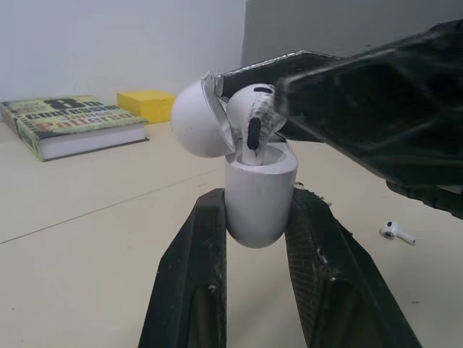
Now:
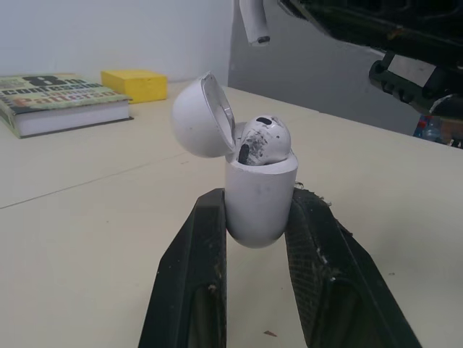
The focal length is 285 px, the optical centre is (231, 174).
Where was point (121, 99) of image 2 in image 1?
[137, 121]
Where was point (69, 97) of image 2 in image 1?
[88, 120]
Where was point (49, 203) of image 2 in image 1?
[73, 228]
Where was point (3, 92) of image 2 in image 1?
[26, 116]
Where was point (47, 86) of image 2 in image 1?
[67, 109]
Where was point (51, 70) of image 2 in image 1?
[69, 93]
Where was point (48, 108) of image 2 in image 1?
[69, 132]
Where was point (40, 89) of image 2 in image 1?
[61, 112]
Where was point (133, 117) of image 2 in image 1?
[149, 138]
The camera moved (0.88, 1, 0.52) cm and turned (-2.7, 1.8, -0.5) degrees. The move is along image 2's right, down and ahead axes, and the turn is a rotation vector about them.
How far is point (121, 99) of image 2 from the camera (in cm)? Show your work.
In image 1: (137, 121)
Lens distortion: small
With the camera's turn undone = (137, 121) rotated by (2.7, -1.8, 0.5) degrees = (126, 105)
Shift in y = 105 - 99 = 6 px, too small to triangulate
Estimated depth ≈ 46.8 cm
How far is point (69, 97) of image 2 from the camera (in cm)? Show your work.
In image 1: (88, 120)
Lens distortion: small
With the camera's turn undone = (88, 120) rotated by (2.7, -1.8, 0.5) degrees = (76, 104)
Shift in x = 76 - 69 = 7 px, too small to triangulate
Estimated depth ≈ 44.3 cm
